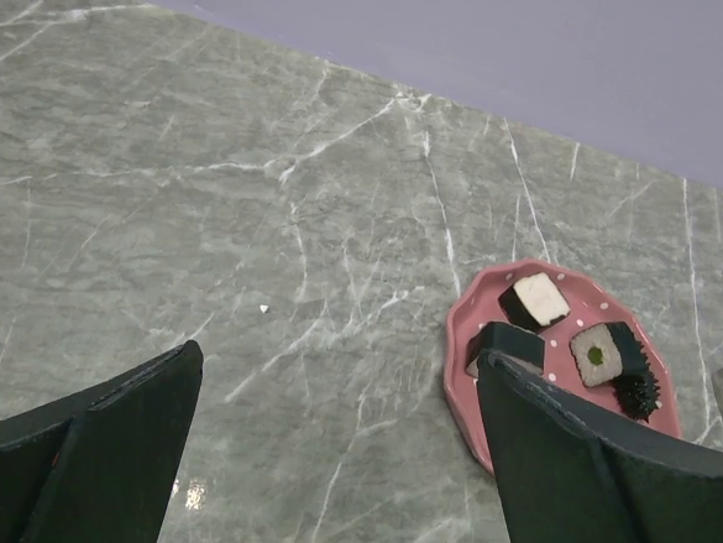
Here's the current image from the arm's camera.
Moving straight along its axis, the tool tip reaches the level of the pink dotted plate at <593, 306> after 17cm.
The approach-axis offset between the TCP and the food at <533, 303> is 14cm.
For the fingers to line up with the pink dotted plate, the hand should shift 20cm right.
